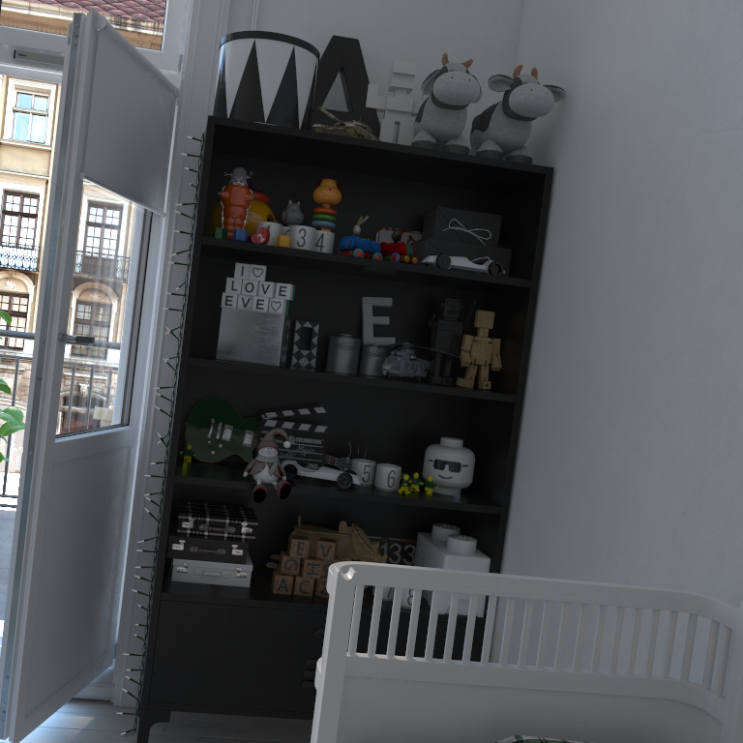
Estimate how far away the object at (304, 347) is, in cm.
249.9
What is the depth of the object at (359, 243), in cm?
232.0
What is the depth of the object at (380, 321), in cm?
253.0
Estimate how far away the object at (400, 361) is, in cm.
238.3
